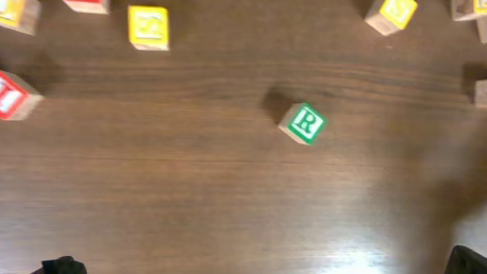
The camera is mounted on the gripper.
**Question:** in this photo, which way does the small cube @ column 4, row 93 have to slide to end up at the yellow cube @ column 149, row 18: right or left?
**Answer:** Right

**Question:** Is the yellow cube @ column 149, row 18 too big across to fit between gripper fingers set to 10mm?
**Answer:** Yes

**Question:** Moving the yellow cube @ column 149, row 18 toward the small cube @ column 4, row 93: up or down, as seen in the picture?
**Answer:** Down

